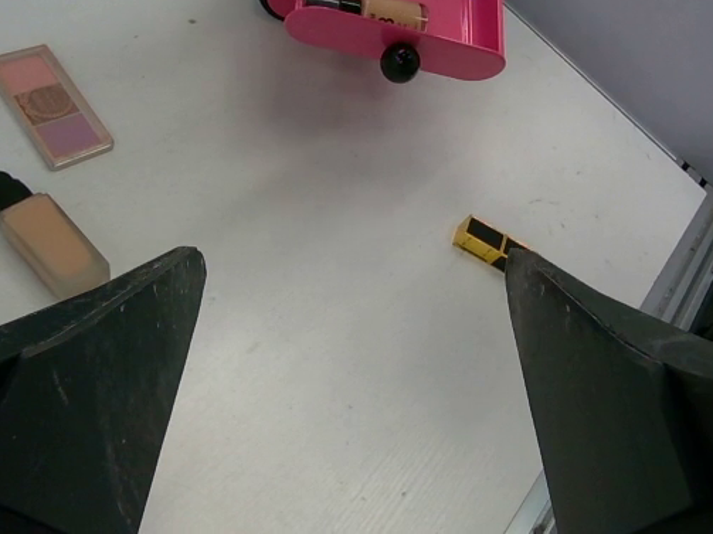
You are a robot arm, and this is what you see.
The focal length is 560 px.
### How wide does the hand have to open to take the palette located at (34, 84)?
About 0.047 m

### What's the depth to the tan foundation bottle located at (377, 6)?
About 0.408 m

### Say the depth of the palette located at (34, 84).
About 0.415 m

